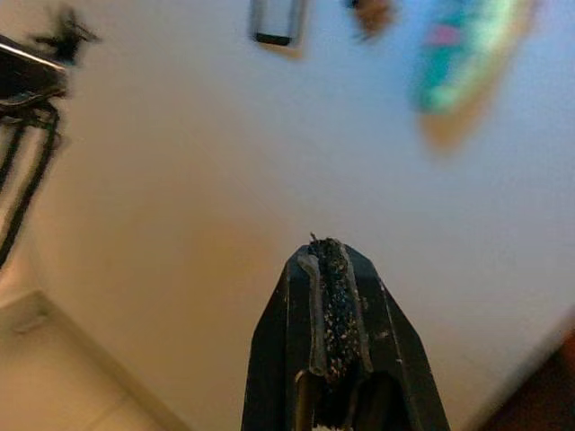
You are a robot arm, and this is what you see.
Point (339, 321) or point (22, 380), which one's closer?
point (339, 321)
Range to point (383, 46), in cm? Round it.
27
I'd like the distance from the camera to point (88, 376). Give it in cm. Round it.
86
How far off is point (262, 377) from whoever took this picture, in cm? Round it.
7
